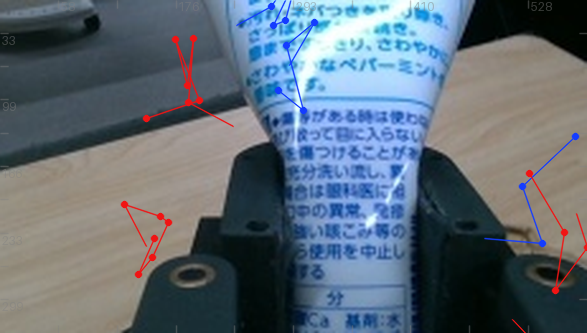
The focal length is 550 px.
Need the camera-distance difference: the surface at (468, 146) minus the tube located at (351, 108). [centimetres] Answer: The surface at (468, 146) is 36.2cm farther back.
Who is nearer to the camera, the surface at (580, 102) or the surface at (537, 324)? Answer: It looks like the surface at (537, 324) is nearer.
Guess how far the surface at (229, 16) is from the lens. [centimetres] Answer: It's 9.4cm away.
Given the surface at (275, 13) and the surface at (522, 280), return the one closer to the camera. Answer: the surface at (522, 280)
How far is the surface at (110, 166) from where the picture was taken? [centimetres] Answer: I'd estimate 41.7cm.
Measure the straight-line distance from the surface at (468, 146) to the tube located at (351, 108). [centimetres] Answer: Close to 38.5cm.
